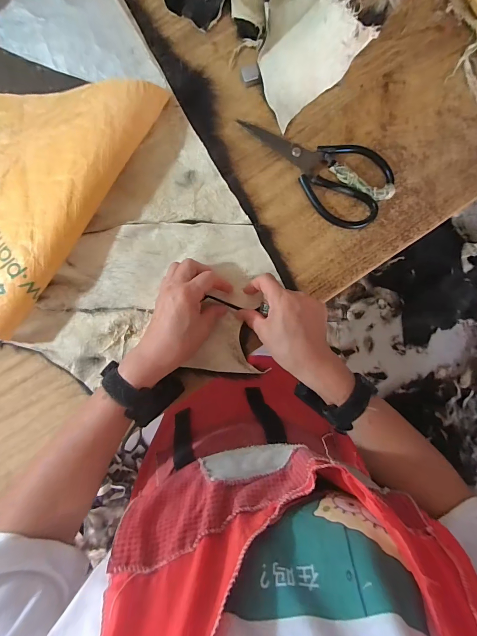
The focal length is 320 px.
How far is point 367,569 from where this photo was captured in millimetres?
208

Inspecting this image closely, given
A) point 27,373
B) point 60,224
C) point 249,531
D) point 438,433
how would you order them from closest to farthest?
1. point 249,531
2. point 60,224
3. point 27,373
4. point 438,433

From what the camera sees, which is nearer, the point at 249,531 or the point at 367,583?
the point at 367,583

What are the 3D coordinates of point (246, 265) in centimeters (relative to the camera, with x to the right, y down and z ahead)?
(1.1, -7.0, 42.0)

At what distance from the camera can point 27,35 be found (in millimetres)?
426

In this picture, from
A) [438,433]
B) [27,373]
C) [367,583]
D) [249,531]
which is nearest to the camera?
[367,583]

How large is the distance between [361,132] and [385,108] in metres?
0.046

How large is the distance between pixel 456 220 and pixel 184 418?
1465 millimetres

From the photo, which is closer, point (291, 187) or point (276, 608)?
point (276, 608)

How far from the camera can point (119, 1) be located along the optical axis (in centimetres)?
42.6

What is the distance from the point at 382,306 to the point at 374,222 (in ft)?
3.472

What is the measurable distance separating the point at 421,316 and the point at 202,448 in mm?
1271

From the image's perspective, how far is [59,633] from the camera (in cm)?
20.7

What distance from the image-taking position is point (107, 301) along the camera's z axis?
417 millimetres

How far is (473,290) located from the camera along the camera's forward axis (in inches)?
53.90

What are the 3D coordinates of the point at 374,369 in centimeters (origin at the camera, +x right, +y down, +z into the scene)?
(60.2, 22.9, 140.7)

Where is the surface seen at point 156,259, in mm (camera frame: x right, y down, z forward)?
(-110, -78, 423)

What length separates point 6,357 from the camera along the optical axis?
16.71 inches

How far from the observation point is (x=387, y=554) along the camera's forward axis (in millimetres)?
221

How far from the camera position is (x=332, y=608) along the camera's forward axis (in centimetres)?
20.1

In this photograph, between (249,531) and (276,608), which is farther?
(249,531)

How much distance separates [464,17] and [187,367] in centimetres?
60.5

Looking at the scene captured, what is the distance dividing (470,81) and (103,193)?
1.690 feet
